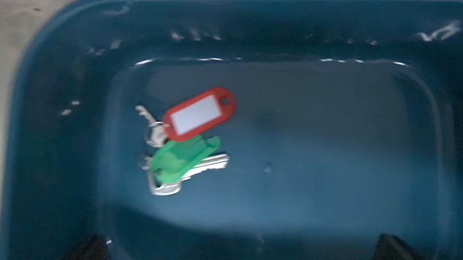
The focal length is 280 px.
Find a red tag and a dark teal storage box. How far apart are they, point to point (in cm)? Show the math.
Red tag: pixel (200, 114), depth ≈ 18.6 cm
Dark teal storage box: pixel (407, 126), depth ≈ 18.0 cm
Offset in the image plane ≈ 13.3 cm
Depth offset = 18.6 − 18.0 = 0.6 cm
Distance = √(offset in the image plane² + depth offset²) = √(13.3² + 0.6²) = 13.3 cm
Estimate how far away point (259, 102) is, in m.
0.189
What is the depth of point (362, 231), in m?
0.177
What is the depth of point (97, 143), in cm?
19.2
